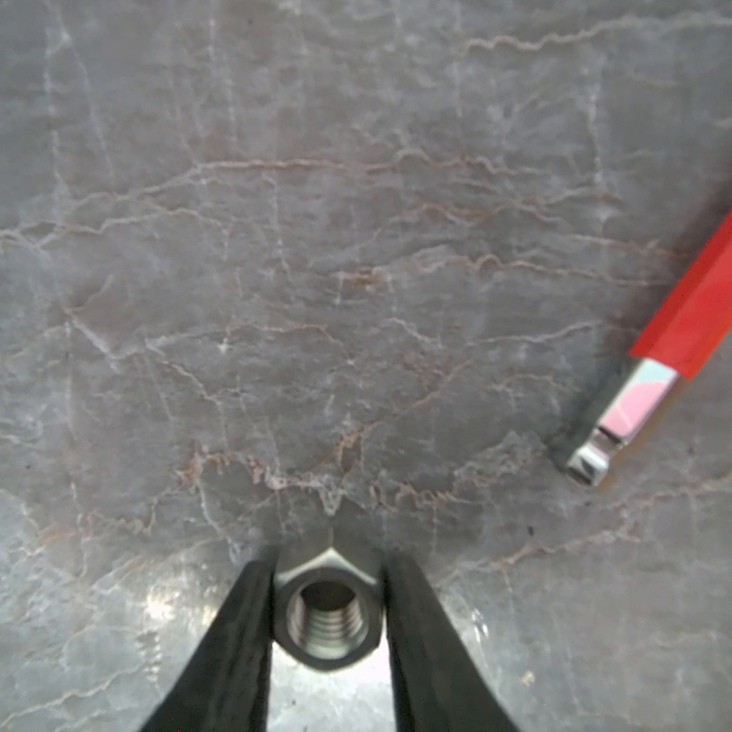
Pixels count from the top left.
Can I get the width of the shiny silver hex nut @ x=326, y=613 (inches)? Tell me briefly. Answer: About 0.9 inches across.
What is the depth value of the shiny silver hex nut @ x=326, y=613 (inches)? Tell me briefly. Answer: Roughly 3.6 inches.
